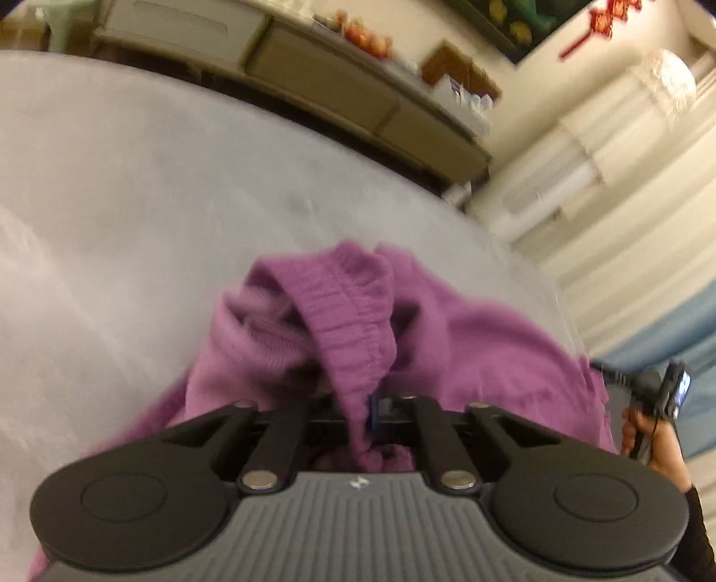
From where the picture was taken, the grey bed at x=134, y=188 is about 20.1 centimetres away.
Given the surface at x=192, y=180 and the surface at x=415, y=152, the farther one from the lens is the surface at x=415, y=152.
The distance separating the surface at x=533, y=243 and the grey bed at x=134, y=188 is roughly 229.1 centimetres.
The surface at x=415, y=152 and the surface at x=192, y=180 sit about 140.2 centimetres from each other.
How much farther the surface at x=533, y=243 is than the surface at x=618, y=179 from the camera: 54.2 centimetres.
